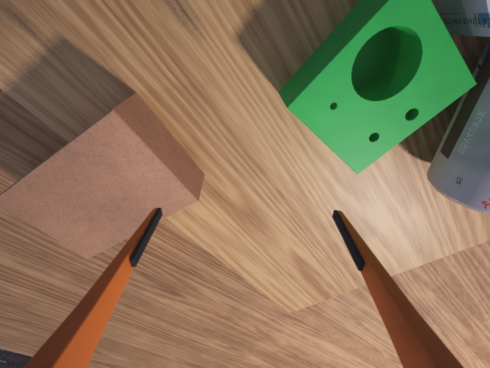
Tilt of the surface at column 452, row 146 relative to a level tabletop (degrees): 83
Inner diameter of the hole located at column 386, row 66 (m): 0.039
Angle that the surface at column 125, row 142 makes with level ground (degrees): 0
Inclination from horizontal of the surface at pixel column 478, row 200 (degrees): 48
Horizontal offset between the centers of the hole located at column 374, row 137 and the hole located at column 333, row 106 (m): 0.039
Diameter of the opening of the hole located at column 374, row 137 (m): 0.007
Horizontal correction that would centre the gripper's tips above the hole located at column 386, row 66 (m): 0.105
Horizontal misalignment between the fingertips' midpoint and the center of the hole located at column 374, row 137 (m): 0.092
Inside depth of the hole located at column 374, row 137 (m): 0.008
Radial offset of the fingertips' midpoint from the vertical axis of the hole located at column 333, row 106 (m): 0.071
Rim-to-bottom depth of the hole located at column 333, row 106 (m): 0.003
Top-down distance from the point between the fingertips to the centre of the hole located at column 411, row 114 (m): 0.115
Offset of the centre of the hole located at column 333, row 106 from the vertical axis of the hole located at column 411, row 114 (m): 0.053
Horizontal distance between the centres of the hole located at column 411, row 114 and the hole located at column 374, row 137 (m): 0.025
